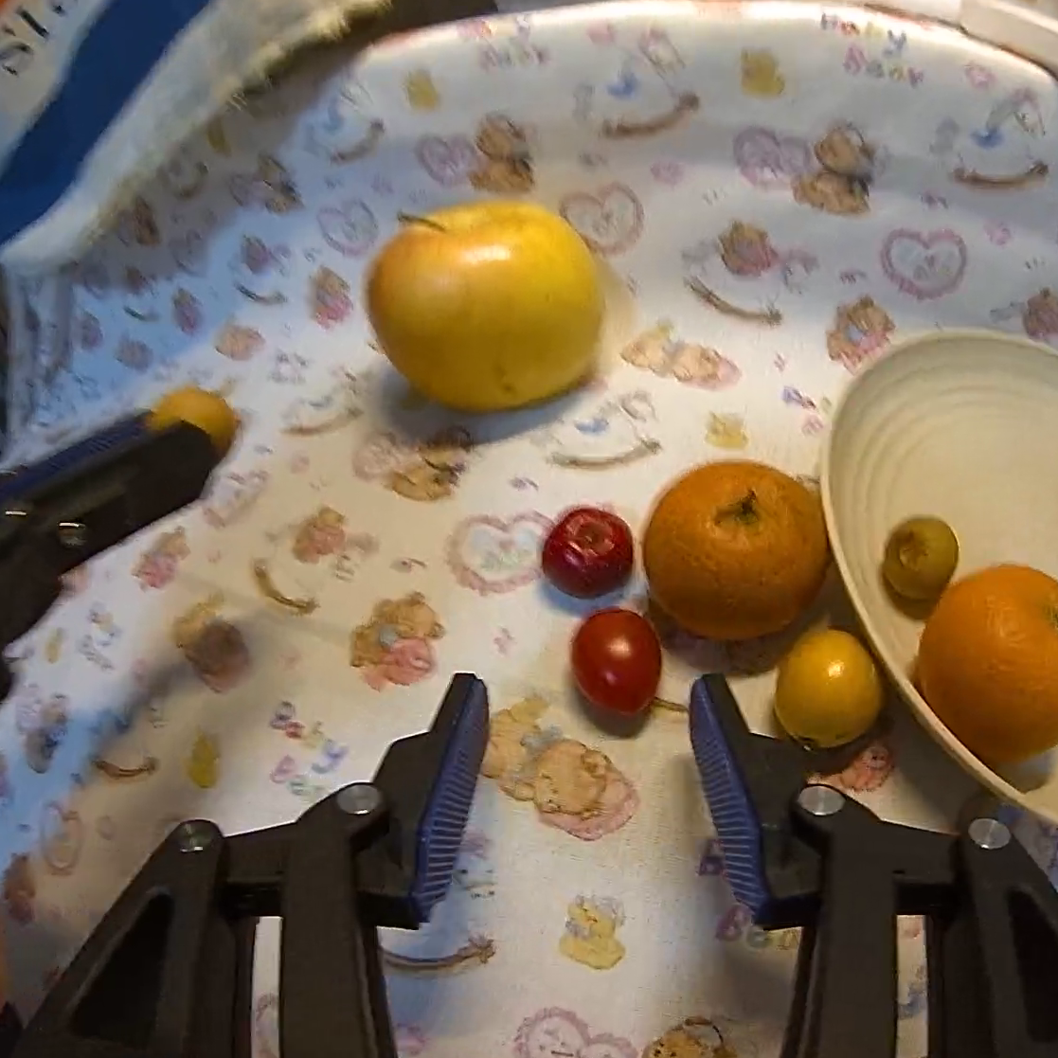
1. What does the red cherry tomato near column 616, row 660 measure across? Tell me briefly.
Around 2.3 centimeters, I'd say.
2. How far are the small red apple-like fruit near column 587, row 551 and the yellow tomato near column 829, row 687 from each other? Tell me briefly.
About 7.4 centimeters.
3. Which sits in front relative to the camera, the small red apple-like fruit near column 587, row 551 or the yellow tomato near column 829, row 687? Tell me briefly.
Closer: the yellow tomato
